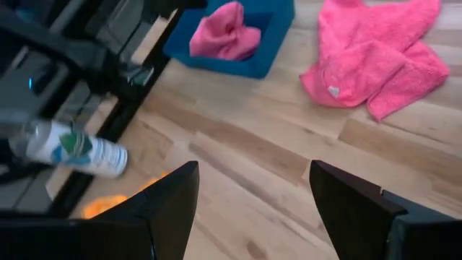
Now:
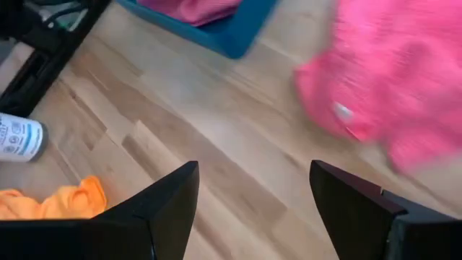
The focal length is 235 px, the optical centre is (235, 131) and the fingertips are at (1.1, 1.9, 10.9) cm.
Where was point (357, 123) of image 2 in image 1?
[345, 96]
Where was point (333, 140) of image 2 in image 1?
[333, 112]
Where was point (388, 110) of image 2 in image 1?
[361, 84]
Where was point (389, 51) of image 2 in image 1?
[353, 52]
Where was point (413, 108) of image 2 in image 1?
[376, 80]
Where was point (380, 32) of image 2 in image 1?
[346, 44]
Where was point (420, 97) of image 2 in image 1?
[378, 72]
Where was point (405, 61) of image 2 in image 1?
[363, 55]
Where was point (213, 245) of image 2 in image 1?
[261, 198]
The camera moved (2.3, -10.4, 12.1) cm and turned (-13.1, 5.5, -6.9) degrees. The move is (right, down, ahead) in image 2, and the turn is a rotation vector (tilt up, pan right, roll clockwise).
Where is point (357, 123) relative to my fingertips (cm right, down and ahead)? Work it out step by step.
Match in image 1: (345, 96)
Lens distortion: small
Without the rotation = (345, 96) rotated by (13.1, -5.5, 6.9) degrees = (330, 54)
Disparity in y = 54 - 123 = -69 px
Pixels from centre = 54 - 131 = -77 px
Depth = (focal length * move down - pixels from centre * move ahead) / disparity = (235 * (-10.4) - (-77) * 12.1) / (-69) = (-2444 - (-931.7)) / (-69) = -1512.3 / (-69) = 21.9 cm
Right of the camera = (x - centre x) * depth / focal length = (357 - 235) * 21.9 / 235 = 11.4 cm
Down from the camera = (y - centre y) * depth / focal length = (123 - 131) * 21.9 / 235 = -0.7 cm
Offset = (right, down, depth) - fingertips = (11.4, -0.7, 21.9) - (1.1, 1.9, 10.9) = (10.3, -2.6, 11.0) cm
Between the fingers? no
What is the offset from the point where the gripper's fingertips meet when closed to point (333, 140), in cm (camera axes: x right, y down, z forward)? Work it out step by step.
Match in image 1: (333, 112)
Lens distortion: small
Without the rotation = (333, 112) rotated by (13.1, -5.5, 6.9) degrees = (316, 69)
Disparity in y = 69 - 140 = -71 px
Pixels from centre = 69 - 131 = -62 px
Depth = (focal length * move down - pixels from centre * move ahead) / disparity = (235 * (-10.4) - (-62) * 12.1) / (-71) = (-2444 - (-750.2)) / (-71) = -1693.8 / (-71) = 23.9 cm
Right of the camera = (x - centre x) * depth / focal length = (333 - 235) * 23.9 / 235 = 10.0 cm
Down from the camera = (y - centre y) * depth / focal length = (140 - 131) * 23.9 / 235 = 0.9 cm
Offset = (right, down, depth) - fingertips = (10.0, 0.9, 23.9) - (1.1, 1.9, 10.9) = (8.9, -1.0, 13.0) cm
Between the fingers? no
